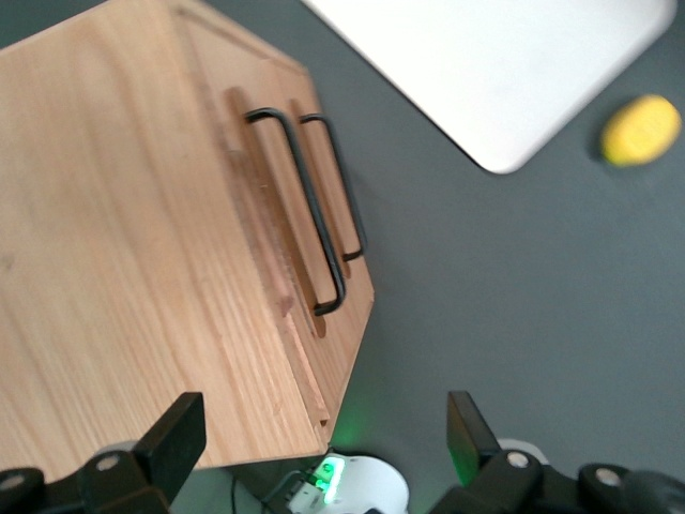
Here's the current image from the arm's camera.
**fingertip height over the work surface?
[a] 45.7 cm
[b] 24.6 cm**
a

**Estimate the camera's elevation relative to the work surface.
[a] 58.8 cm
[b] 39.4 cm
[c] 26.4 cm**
a

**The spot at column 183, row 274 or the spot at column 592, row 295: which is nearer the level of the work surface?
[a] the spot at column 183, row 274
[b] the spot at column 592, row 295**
b

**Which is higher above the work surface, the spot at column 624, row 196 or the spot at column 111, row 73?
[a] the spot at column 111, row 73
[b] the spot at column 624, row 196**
a

